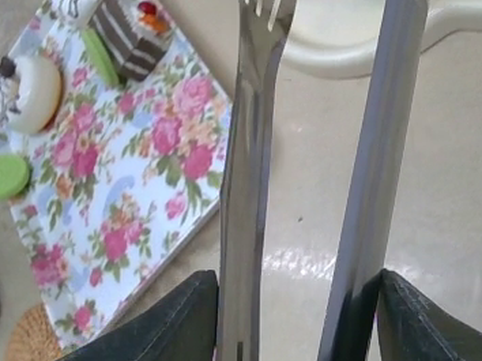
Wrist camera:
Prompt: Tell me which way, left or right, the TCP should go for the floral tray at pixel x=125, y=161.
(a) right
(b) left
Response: b

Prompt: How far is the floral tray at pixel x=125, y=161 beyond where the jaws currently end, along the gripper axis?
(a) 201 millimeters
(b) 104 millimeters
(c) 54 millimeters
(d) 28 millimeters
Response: a

